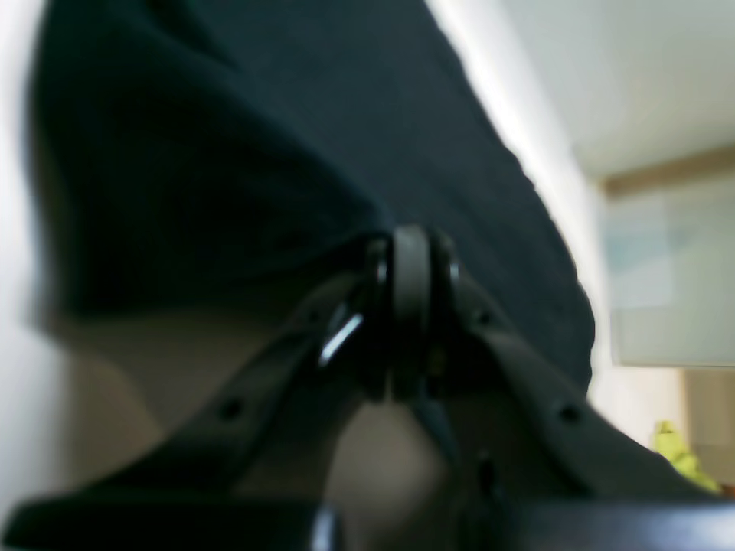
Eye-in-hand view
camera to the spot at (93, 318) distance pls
6.0 inches
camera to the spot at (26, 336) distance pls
5.7 inches
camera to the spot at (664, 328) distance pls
27.6 inches
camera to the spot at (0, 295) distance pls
5.6 inches
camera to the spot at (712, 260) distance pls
26.7 inches
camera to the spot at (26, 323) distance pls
5.7 inches
